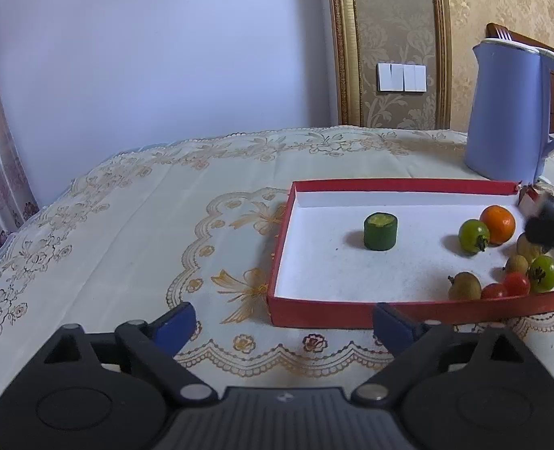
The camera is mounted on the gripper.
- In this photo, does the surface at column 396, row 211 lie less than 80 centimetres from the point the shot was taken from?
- yes
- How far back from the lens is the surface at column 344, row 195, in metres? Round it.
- 0.35 metres
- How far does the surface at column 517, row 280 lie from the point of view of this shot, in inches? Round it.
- 8 inches
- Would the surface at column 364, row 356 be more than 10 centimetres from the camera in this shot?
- yes
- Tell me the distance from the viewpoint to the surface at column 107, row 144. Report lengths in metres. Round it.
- 0.92 metres
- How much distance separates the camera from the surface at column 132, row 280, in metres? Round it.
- 0.29 metres
